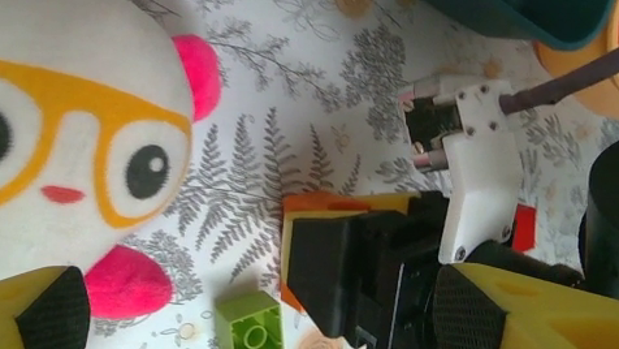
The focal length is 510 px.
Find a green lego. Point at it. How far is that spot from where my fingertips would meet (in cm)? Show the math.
Where the fingertips would meet: at (261, 288), depth ≈ 9.4 cm
Green lego: at (249, 331), depth ≈ 27.2 cm
Forward = object depth − fingertip depth = 27.2 − 9.4 = 17.8 cm
Right of the fingertips ≈ -0.3 cm
Down from the fingertips ≈ 8.9 cm
Straight-line distance = √(forward² + right² + down²) = √(17.8² + (-0.3)² + 8.9²) = 19.9 cm
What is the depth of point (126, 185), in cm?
17.4
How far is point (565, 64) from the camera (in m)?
0.38
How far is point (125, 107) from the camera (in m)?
0.17
